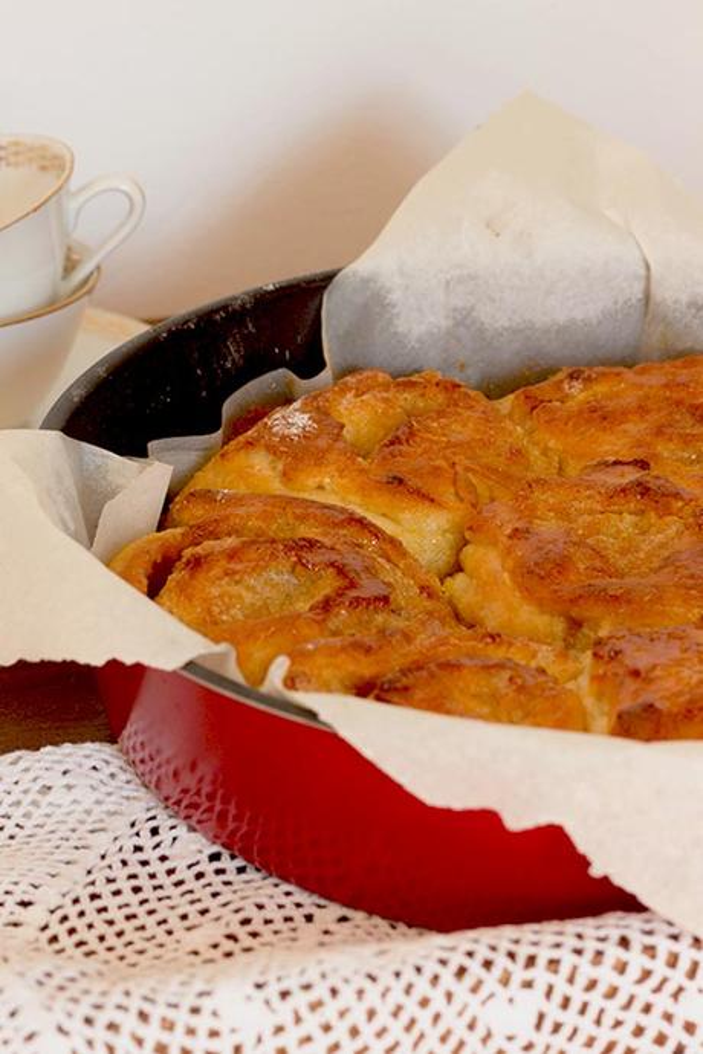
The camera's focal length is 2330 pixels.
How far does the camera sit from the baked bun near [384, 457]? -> About 0.673 m
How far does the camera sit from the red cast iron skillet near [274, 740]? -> About 0.554 m
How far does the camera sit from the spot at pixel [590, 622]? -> About 0.604 m
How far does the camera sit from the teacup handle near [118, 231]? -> About 0.778 m
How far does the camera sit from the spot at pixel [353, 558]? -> About 0.615 m
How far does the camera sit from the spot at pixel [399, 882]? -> About 0.568 m
